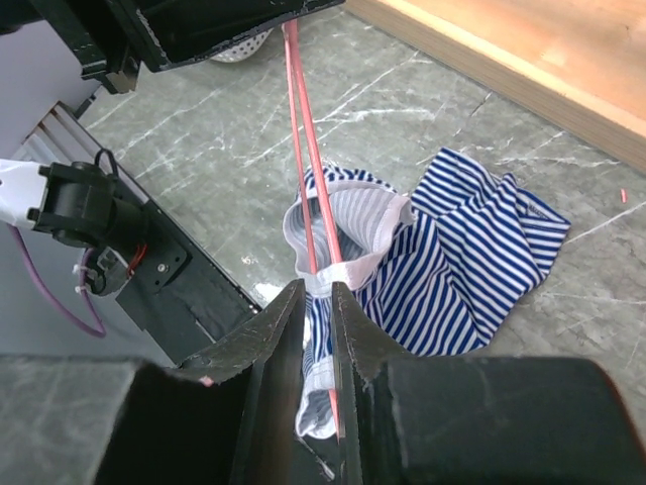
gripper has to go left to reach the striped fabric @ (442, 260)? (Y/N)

N

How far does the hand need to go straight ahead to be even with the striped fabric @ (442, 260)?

6.6 in

